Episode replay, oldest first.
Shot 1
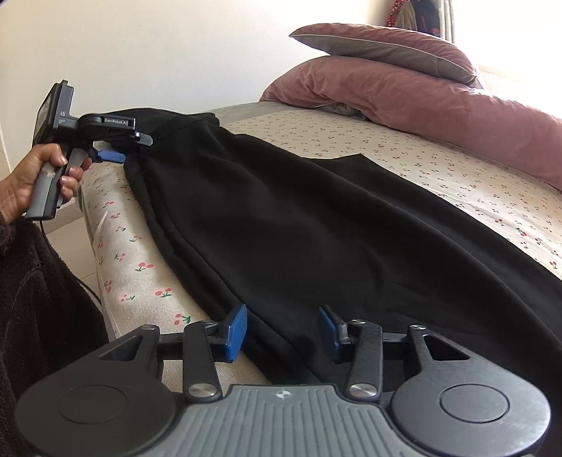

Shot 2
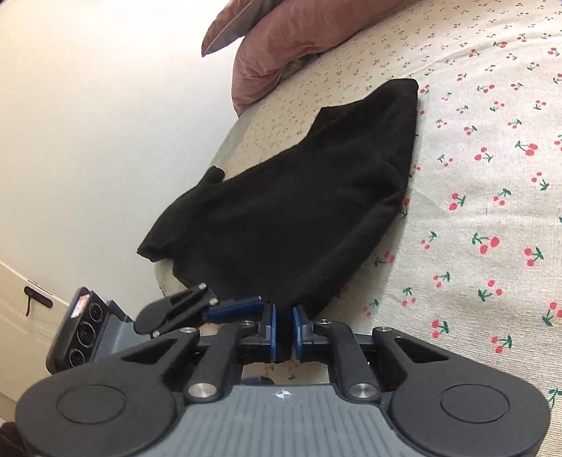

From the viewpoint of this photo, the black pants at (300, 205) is 30.9 cm away.
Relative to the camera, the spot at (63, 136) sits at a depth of 113.0 cm.
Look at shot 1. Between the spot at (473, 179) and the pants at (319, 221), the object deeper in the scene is the spot at (473, 179).
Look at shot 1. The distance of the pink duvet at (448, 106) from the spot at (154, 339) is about 71.9 cm.
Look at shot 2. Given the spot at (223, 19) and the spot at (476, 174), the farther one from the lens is the spot at (223, 19).
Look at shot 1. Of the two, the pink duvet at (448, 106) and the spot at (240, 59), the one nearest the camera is the pink duvet at (448, 106).
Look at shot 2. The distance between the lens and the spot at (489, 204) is 13.6 cm.
